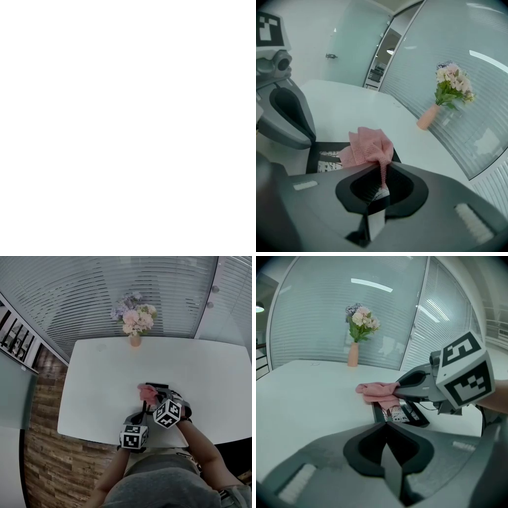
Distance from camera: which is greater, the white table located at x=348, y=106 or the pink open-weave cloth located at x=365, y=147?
the white table

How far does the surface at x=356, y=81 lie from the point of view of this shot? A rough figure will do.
about 1448 millimetres

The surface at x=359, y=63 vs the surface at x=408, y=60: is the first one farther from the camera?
yes

